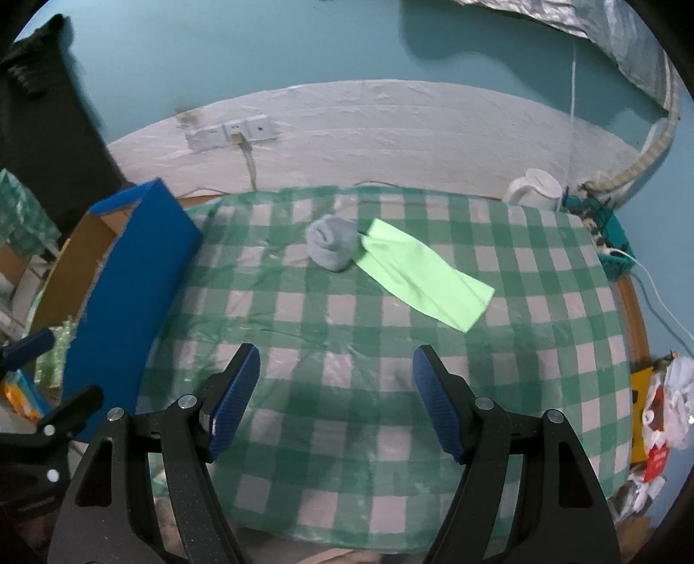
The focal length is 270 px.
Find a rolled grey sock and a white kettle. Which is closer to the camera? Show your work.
Rolled grey sock: at (332, 250), depth ≈ 29.1 cm
White kettle: at (536, 189), depth ≈ 51.1 cm
Depths: 29.1 < 51.1
Answer: rolled grey sock
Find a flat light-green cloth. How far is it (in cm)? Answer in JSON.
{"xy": [423, 278], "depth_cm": 28.3}
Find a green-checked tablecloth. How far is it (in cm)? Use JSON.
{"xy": [347, 391], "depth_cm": 24.0}
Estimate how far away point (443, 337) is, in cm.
25.8
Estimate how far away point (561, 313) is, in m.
0.238
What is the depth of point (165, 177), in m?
0.908
